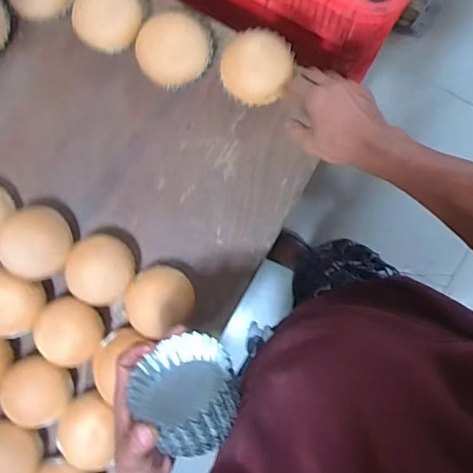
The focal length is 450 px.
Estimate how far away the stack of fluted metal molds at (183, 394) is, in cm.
45.6
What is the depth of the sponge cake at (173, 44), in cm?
59.6
